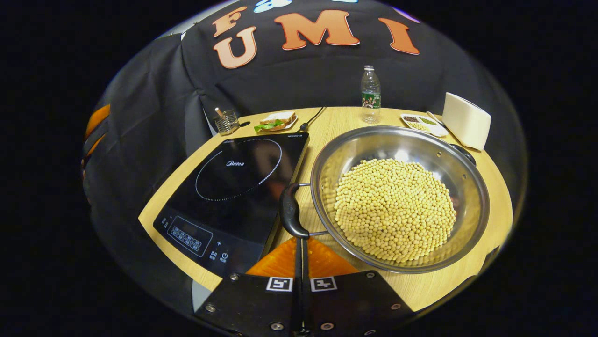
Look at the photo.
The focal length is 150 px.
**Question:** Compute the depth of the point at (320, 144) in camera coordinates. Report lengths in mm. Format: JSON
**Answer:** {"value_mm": 381}

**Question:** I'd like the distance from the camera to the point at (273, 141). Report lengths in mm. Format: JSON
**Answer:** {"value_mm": 330}

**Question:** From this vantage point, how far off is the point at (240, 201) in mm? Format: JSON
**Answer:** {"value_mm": 208}

